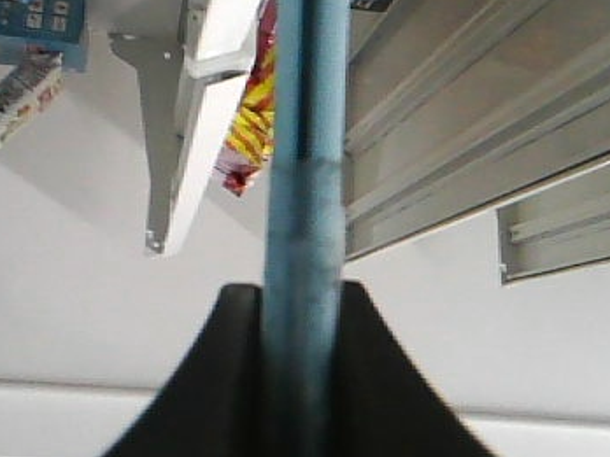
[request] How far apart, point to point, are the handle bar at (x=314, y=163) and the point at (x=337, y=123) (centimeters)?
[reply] 0.7 cm.
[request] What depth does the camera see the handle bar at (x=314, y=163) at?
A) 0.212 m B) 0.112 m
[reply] B
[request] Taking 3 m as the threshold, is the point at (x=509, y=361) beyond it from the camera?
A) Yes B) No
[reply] B
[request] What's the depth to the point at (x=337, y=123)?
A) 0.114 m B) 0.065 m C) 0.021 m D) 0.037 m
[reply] A
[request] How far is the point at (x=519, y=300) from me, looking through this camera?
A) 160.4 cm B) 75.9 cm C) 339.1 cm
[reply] A
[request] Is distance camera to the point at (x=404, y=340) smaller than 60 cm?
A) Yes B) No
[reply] B
